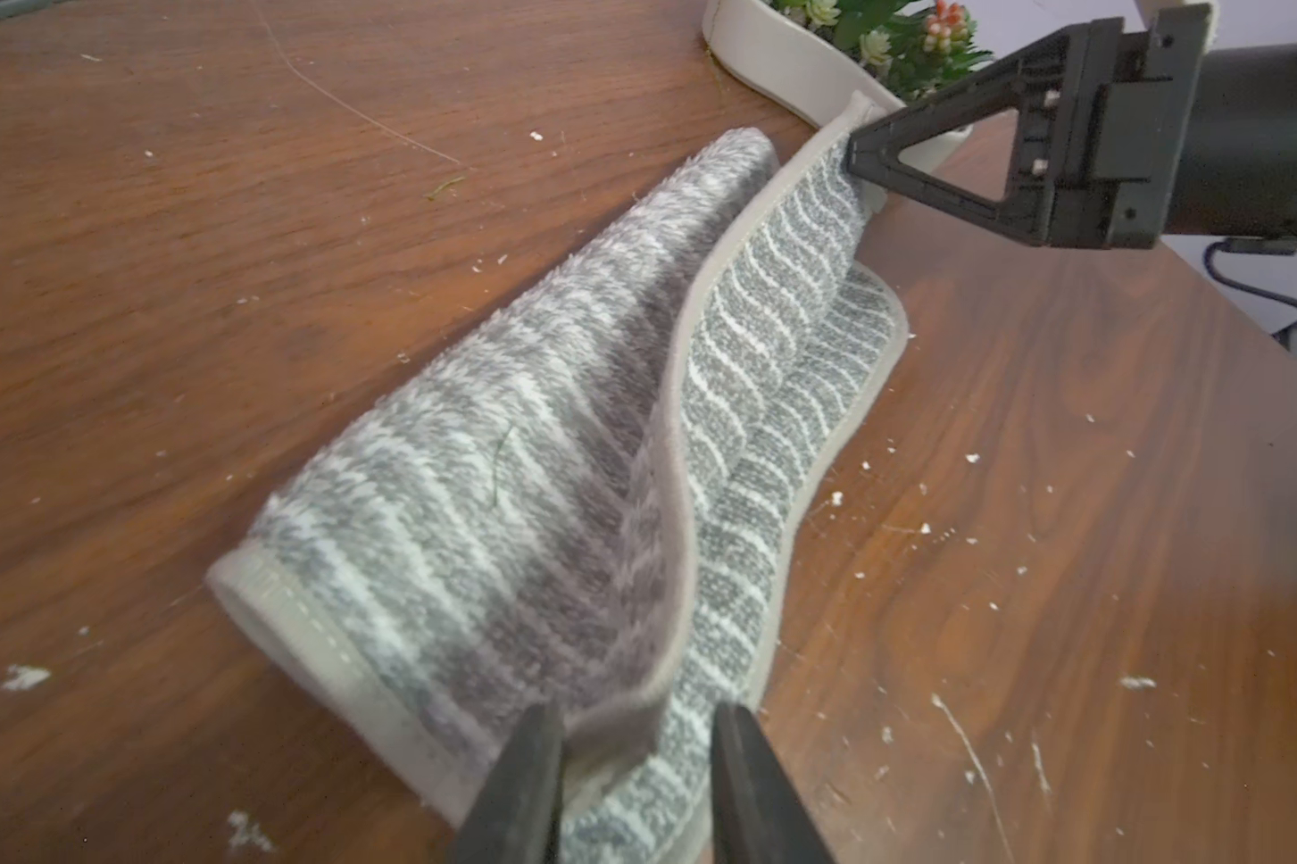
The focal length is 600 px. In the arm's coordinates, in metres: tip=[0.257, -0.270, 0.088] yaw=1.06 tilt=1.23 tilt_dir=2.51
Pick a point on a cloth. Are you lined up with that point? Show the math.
Cloth: pixel (532, 538)
Going straight down, the gripper lands at: (538, 772)
Offset right in the image ≈ -0.010 m
Offset up in the image ≈ 0.043 m
Image right, in the arm's axes = (cos(yaw), sin(yaw)) = (cos(1.06), sin(1.06)) = (0.489, 0.872)
Image up, in the arm's axes = (-sin(yaw), cos(yaw)) = (-0.872, 0.489)
Move = offset right × image right + offset up × image up = -0.010 × (0.489, 0.872) + 0.043 × (-0.872, 0.489) = (-0.042, 0.012) m
New position = tip + move = (0.257, -0.270) + (-0.042, 0.012) = (0.215, -0.258) m
Length of the move = √((-0.042)² + 0.012²) = 0.044 m
Lined up (within 0.02 m)? 0.044 ≥ 0.02, so no
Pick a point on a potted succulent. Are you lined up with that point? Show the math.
Potted succulent: pixel (829, 18)
Going straight down, the gripper lands at: (538, 772)
Offset right in the image ≈ 0.112 m
Offset up in the image ≈ 0.318 m
Image right, in the arm's axes = (cos(yaw), sin(yaw)) = (cos(1.06), sin(1.06)) = (0.489, 0.872)
Image up, in the arm's axes = (-sin(yaw), cos(yaw)) = (-0.872, 0.489)
Move = offset right × image right + offset up × image up = 0.112 × (0.489, 0.872) + 0.318 × (-0.872, 0.489) = (-0.223, 0.253) m
New position = tip + move = (0.257, -0.270) + (-0.223, 0.253) = (0.034, -0.017) m
Length of the move = √((-0.223)² + 0.253²) = 0.337 m
Lined up (within 0.02 m)? 0.337 ≥ 0.02, so no
